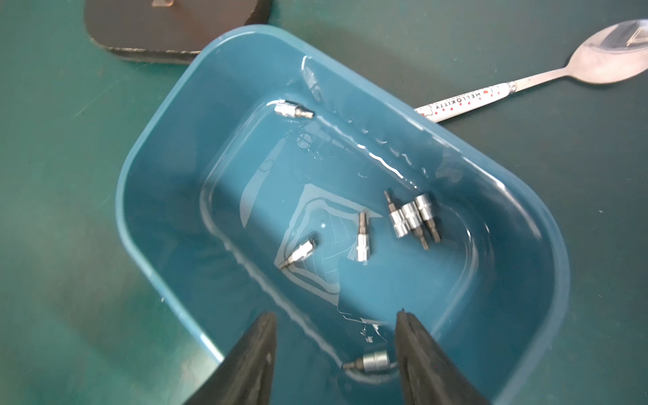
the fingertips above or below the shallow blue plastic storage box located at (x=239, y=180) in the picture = below
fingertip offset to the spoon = 19.3 centimetres right / 9.6 centimetres up / 13.0 centimetres forward
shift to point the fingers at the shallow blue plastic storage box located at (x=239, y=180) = 8.2 centimetres left / 0.9 centimetres up
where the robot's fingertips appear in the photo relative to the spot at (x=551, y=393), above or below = above
